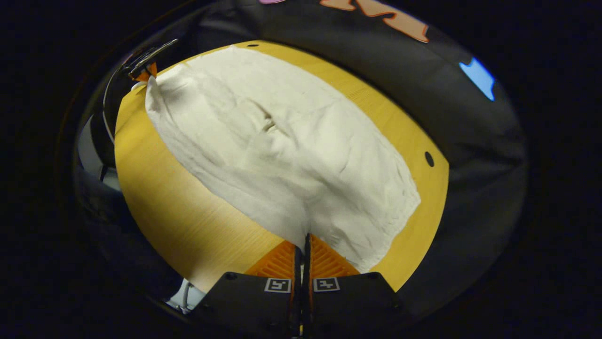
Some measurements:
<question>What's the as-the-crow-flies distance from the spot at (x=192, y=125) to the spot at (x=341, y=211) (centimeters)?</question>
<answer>27.6 cm</answer>
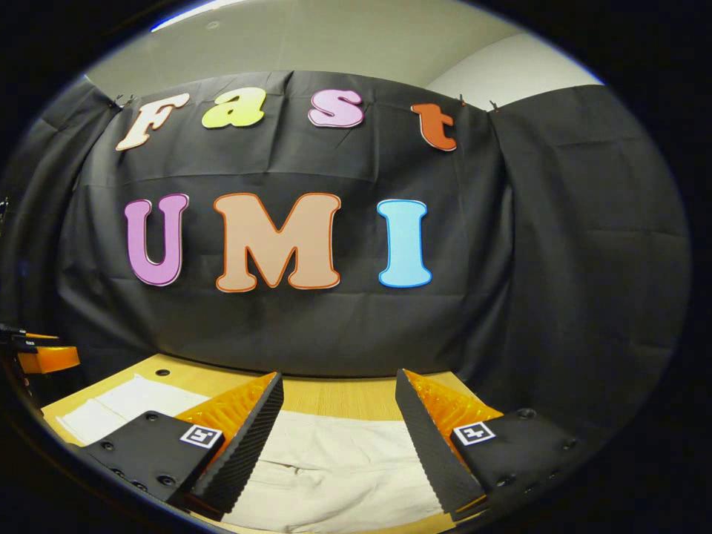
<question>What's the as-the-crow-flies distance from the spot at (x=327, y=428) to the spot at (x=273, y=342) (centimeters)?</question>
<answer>30.3 cm</answer>
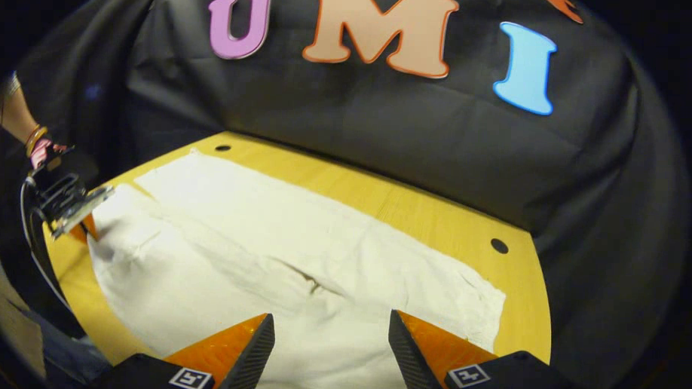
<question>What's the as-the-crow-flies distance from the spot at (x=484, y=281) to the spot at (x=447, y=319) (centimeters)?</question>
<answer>12.7 cm</answer>
